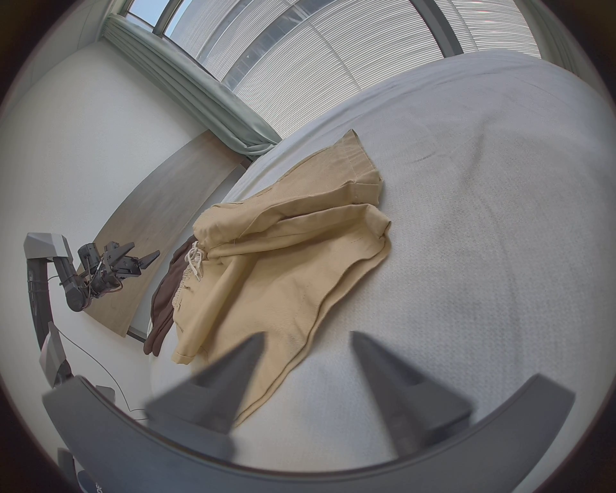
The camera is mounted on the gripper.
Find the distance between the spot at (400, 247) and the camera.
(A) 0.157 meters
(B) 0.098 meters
(B)
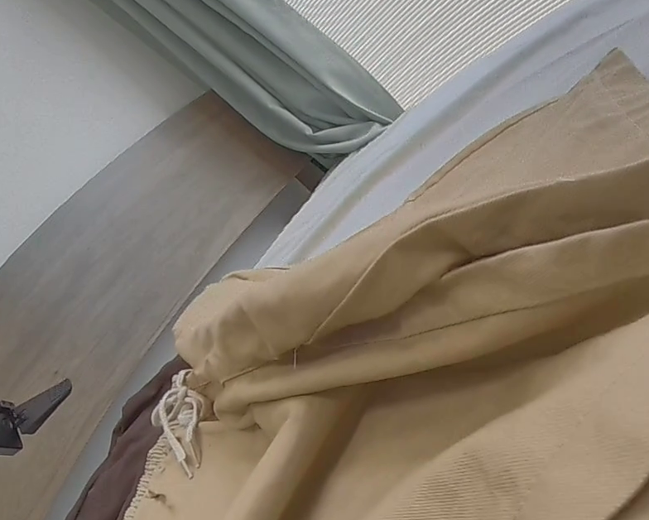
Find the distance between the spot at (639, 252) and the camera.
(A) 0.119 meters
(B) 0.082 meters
(B)
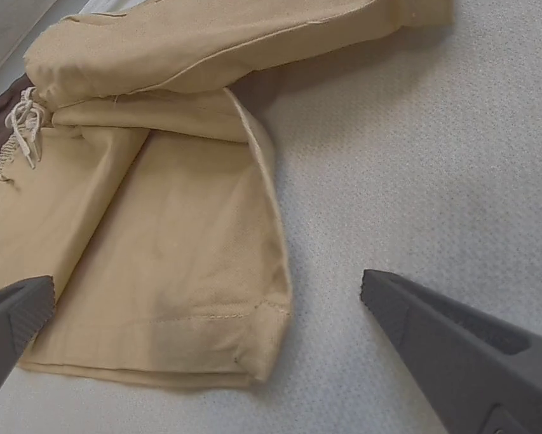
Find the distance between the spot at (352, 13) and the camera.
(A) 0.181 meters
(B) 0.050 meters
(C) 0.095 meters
(C)
